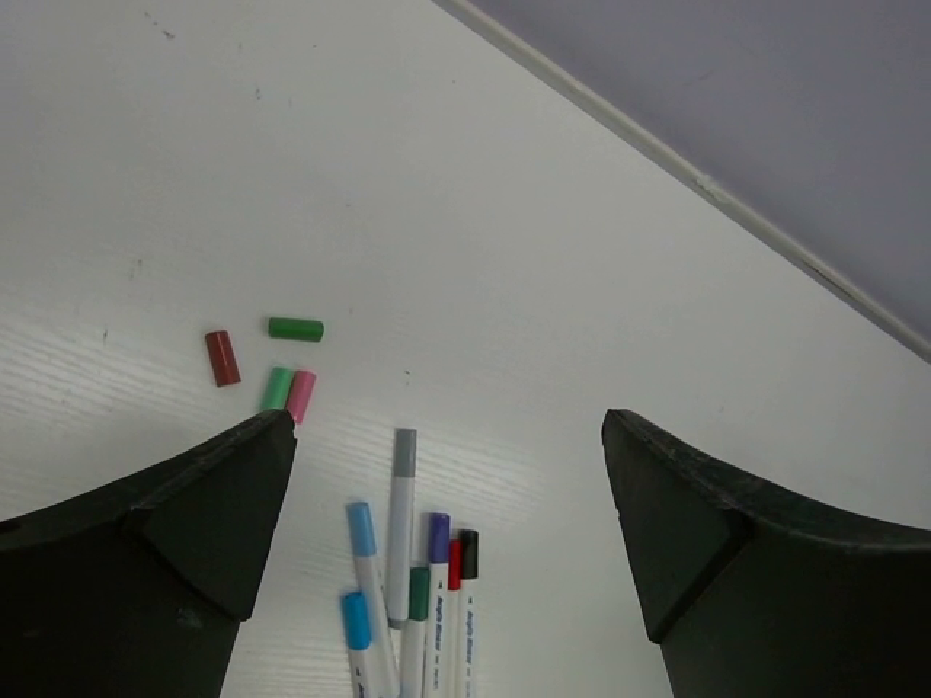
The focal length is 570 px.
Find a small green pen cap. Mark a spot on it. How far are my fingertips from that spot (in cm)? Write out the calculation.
Where the fingertips would meet: at (447, 419), depth ≈ 14.9 cm
Small green pen cap: at (418, 573), depth ≈ 35.4 cm
Ahead = object depth - fingertip depth = 35.4 - 14.9 = 20.5 cm
Right of the fingertips ≈ -2.6 cm
Down from the fingertips ≈ 11.9 cm
Straight-line distance = √(ahead² + right² + down²) = √(20.5² + (-2.6)² + 11.9²) = 23.8 cm
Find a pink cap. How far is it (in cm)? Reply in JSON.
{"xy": [298, 399], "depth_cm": 33.0}
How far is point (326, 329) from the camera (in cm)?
34.8
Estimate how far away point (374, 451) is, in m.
0.354
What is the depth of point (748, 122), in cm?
48.1
